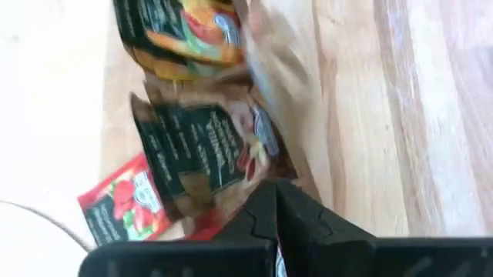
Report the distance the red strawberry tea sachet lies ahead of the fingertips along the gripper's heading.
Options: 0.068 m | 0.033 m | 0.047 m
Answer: 0.068 m
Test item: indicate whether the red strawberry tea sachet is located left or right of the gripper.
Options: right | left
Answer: left
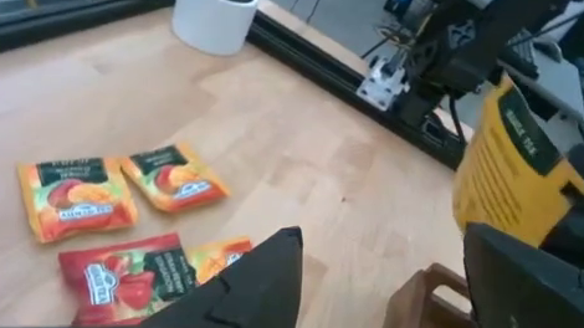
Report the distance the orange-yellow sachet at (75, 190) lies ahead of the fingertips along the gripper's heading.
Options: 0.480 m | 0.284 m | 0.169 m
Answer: 0.169 m
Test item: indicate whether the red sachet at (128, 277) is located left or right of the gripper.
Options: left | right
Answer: left
